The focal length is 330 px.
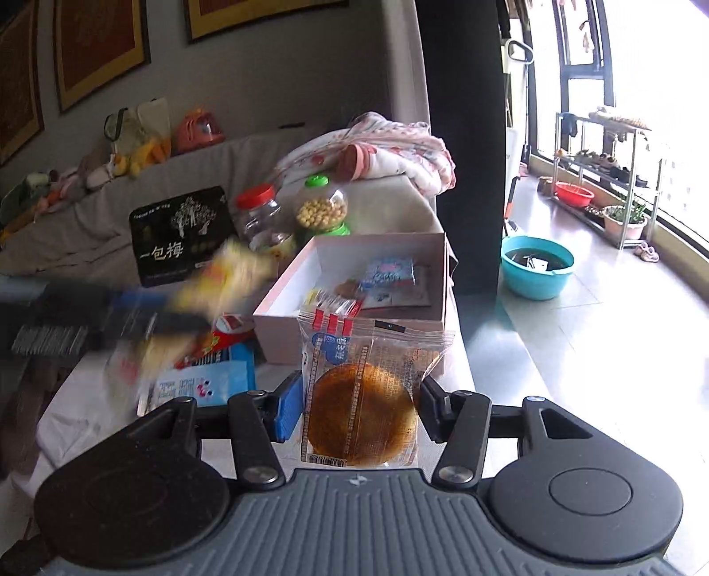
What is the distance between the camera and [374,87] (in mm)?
1094

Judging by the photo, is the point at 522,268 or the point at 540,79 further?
the point at 540,79

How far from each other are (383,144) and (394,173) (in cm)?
7.4

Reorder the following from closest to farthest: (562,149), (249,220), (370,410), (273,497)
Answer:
(273,497) < (370,410) < (249,220) < (562,149)

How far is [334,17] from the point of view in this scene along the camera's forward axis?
0.96m

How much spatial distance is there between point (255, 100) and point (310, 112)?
0.24 meters

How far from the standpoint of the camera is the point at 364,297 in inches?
16.43

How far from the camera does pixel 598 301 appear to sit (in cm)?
121.2

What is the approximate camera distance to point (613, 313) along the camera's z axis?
3.710 feet

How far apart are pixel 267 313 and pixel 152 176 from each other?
1.16 metres

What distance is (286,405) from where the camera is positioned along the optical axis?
0.10 meters

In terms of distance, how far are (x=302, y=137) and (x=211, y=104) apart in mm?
502

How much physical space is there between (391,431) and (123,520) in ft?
0.30

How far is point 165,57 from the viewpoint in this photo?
3.295 feet

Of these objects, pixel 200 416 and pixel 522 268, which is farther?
pixel 522 268

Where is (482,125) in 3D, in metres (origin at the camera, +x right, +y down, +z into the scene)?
(0.417, -0.576, 0.937)

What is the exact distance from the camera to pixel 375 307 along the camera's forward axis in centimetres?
40.5

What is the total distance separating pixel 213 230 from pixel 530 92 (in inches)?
142.80

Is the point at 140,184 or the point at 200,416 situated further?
the point at 140,184

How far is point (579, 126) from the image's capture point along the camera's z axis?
1.84 metres

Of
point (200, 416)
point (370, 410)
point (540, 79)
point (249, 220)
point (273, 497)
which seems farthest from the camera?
point (540, 79)

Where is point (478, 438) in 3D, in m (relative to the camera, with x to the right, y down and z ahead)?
(0.028, 0.032, 0.069)

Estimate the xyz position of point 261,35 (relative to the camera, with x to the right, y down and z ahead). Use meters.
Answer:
(-0.389, -1.073, 0.994)
